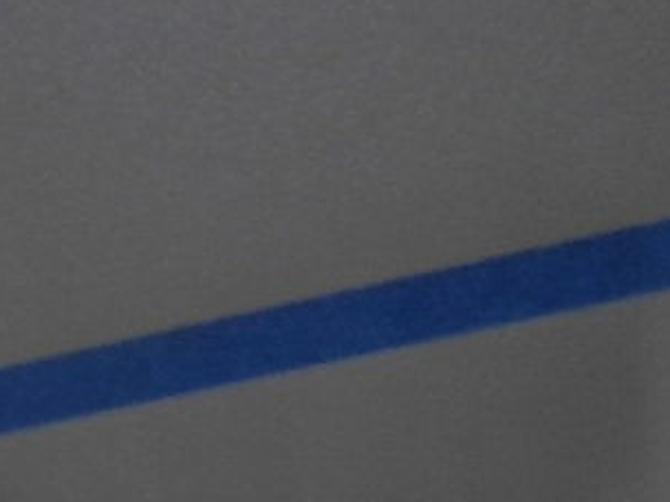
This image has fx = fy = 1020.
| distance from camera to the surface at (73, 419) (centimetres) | 15.0 |
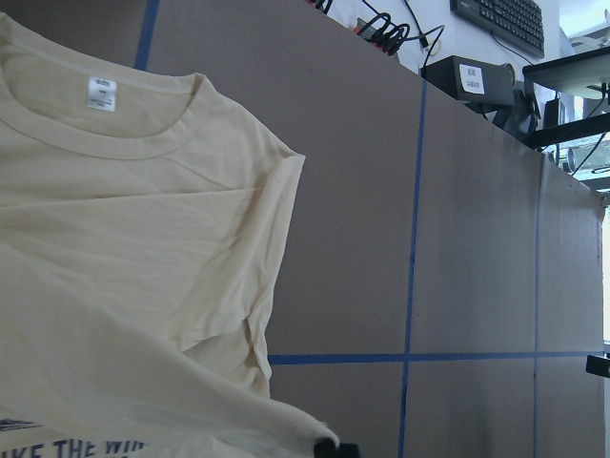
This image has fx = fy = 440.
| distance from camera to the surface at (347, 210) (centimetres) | 53.3 |
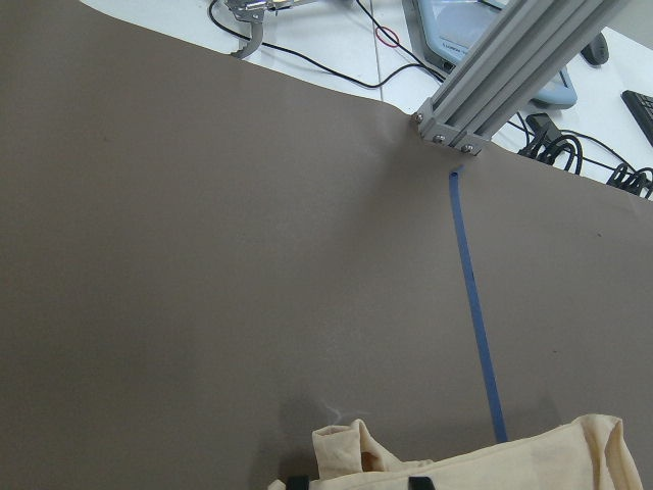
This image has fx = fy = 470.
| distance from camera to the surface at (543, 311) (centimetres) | 39.4 |
